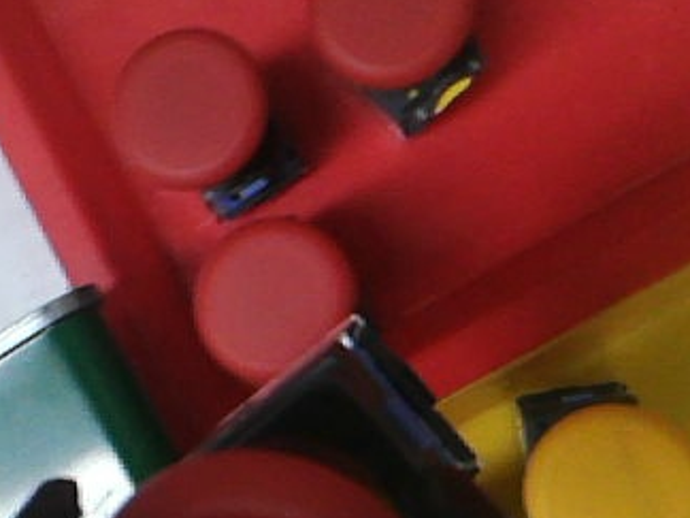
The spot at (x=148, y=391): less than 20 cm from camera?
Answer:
no
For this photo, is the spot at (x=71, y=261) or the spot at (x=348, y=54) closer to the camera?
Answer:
the spot at (x=348, y=54)
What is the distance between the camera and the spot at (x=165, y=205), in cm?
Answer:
32 cm
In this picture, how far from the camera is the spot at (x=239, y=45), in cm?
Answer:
25 cm
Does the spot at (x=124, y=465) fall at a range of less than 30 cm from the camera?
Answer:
yes
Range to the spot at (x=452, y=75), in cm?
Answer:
28 cm
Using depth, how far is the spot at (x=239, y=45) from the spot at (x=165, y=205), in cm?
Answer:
9 cm
